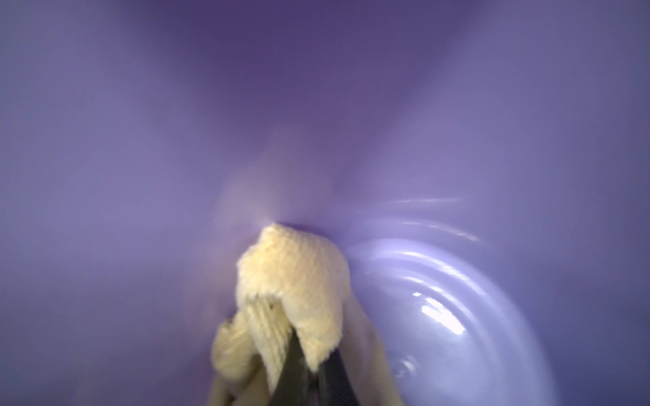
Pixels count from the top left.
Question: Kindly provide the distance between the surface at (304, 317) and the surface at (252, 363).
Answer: 2.7 centimeters

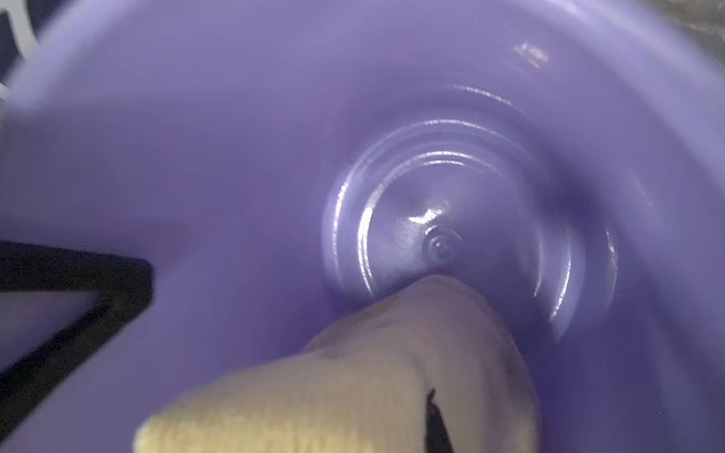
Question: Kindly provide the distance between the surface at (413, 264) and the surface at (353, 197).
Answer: 4.4 centimeters

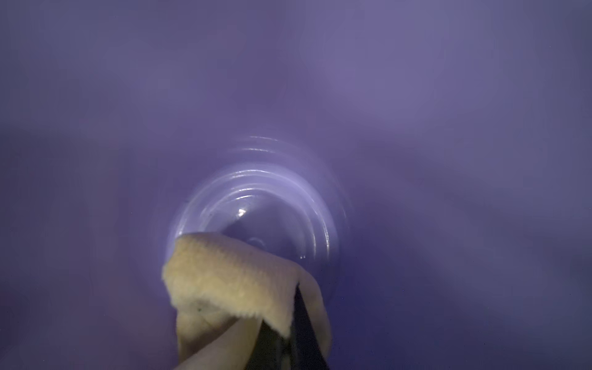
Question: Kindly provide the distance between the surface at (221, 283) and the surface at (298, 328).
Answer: 3.3 centimeters

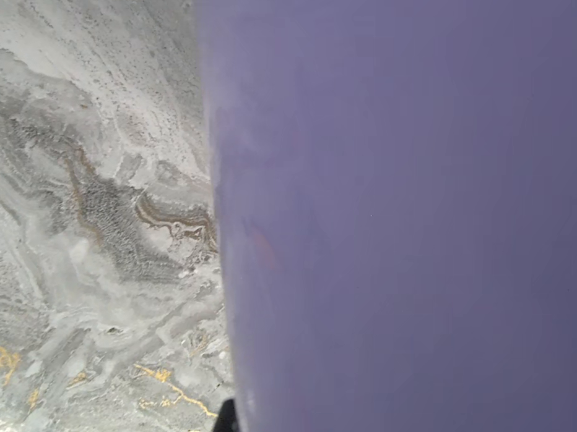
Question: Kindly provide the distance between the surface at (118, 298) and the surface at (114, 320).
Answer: 1.3 centimeters

